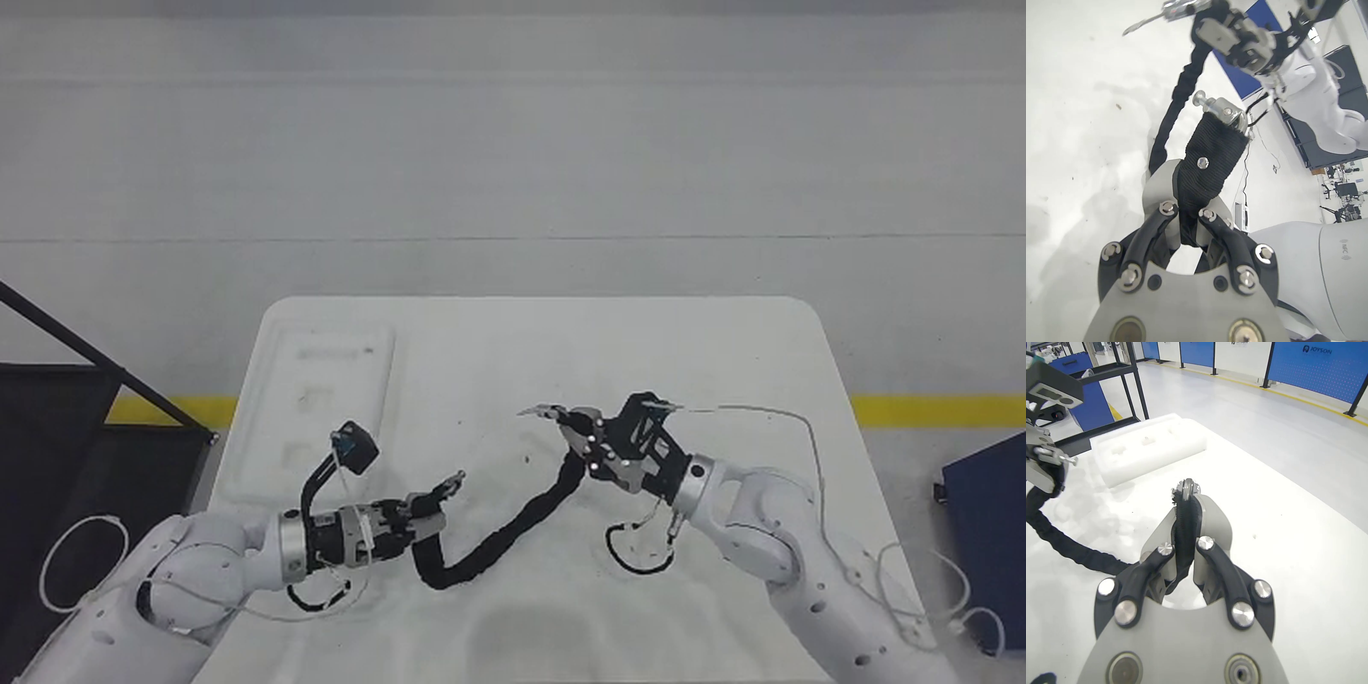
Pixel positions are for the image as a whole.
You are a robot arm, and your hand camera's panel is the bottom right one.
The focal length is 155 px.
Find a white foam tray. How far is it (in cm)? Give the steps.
Location: (1149, 445)
Edge pixels: (1098, 467), (1197, 427)
Size in pixels = sqrt((1197 - 1098)^2 + (467 - 427)^2) = 107 px
Physical size: about 30.3 cm
Distance = focal length * physical size / size in pixels = 155 * 30.3 / 107 = 43.9 cm
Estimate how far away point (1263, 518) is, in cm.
31.1
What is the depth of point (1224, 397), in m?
2.303
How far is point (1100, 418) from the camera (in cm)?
171.2
